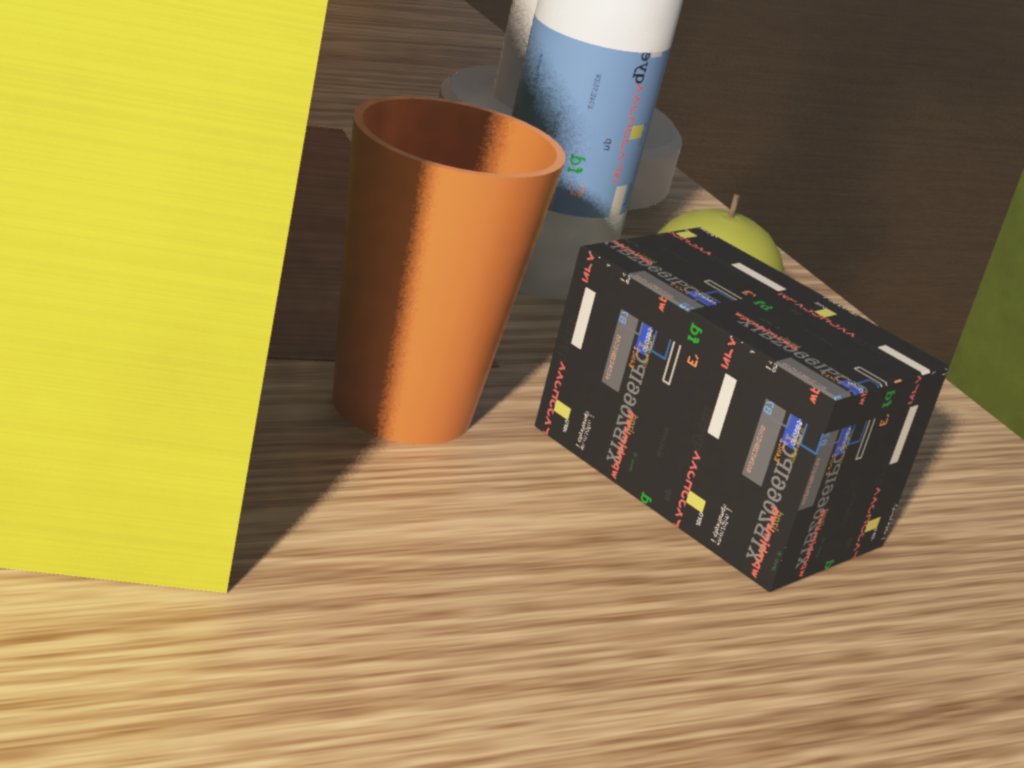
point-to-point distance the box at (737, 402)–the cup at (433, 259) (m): 0.112
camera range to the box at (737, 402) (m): 0.562
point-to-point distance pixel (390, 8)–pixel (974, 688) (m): 0.709
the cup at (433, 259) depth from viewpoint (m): 0.563
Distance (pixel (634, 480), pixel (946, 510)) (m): 0.132
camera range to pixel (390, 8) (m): 1.117
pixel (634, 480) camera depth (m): 0.602
